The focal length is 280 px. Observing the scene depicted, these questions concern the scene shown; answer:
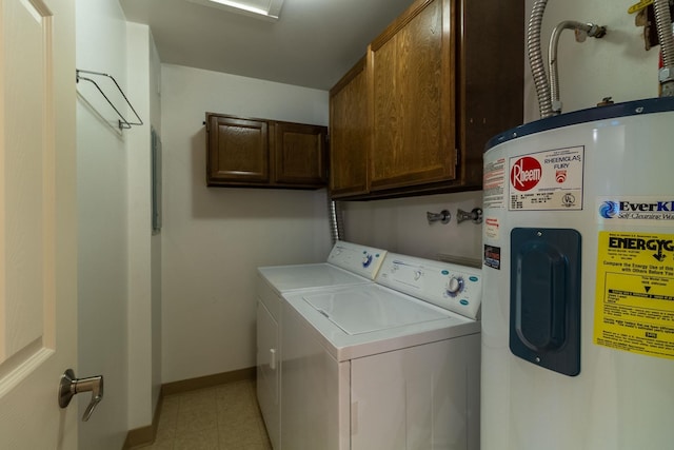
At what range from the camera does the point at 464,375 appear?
1.07 metres

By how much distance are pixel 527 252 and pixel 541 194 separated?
133 millimetres

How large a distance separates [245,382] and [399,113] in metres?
2.48

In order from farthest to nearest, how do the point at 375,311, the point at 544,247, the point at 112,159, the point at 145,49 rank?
1. the point at 145,49
2. the point at 112,159
3. the point at 375,311
4. the point at 544,247

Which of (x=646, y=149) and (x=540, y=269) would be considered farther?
(x=540, y=269)

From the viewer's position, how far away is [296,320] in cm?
124

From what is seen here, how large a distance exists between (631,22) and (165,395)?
335 cm

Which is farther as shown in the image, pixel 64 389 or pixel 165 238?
pixel 165 238

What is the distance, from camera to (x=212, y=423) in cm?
202

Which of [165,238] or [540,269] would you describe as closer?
[540,269]

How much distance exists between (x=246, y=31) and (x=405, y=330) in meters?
2.01

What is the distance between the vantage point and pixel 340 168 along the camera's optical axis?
6.73 ft

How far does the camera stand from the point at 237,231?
252cm

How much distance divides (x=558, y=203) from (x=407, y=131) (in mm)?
870

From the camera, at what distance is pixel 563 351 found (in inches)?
23.2

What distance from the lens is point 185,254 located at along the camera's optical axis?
7.74 ft

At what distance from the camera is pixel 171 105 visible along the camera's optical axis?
2287 mm

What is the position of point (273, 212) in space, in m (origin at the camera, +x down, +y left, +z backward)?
(-0.12, 0.59, -2.63)

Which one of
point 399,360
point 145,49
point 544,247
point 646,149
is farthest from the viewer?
point 145,49

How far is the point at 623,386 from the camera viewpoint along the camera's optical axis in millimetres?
525

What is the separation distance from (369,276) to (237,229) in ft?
4.41

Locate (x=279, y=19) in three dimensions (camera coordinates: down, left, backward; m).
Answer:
(-1.25, 0.35, -1.74)

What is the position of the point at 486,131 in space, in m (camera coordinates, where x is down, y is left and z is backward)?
(-0.37, -0.59, -1.12)
